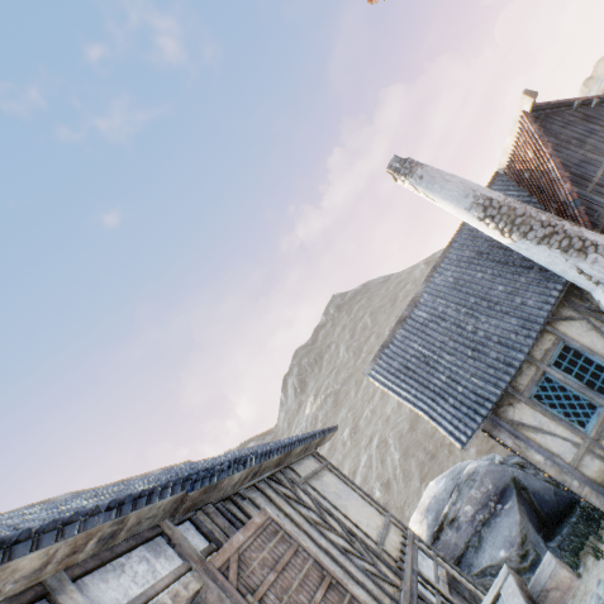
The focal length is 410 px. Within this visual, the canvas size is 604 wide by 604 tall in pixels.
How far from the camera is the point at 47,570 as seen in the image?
304 centimetres

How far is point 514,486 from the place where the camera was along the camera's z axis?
34.4ft

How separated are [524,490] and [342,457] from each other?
55415 mm

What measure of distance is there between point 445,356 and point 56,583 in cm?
922

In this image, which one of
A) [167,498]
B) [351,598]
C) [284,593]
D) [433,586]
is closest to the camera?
[167,498]

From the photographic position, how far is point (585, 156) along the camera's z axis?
909 cm

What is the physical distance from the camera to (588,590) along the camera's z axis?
798 cm

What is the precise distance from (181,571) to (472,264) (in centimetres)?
1010

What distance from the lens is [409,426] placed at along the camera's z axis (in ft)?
159

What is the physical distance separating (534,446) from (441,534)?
3638 millimetres

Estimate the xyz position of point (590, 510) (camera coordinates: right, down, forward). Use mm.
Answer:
(6294, 4494, 8896)

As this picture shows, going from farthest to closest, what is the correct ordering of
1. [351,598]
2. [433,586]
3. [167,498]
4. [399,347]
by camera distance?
1. [399,347]
2. [433,586]
3. [351,598]
4. [167,498]

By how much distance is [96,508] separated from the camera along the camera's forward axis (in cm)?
322

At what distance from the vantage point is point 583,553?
8.77m

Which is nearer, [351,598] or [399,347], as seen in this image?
[351,598]

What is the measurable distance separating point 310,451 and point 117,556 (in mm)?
6780

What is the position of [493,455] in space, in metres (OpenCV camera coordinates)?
(5.49, 4.31, 11.69)

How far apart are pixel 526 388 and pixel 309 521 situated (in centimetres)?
577

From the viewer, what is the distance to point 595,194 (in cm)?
887

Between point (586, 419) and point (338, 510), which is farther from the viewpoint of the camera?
point (586, 419)

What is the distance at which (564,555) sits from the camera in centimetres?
914

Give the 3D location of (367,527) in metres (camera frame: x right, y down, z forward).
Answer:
(1.31, 4.34, 8.22)
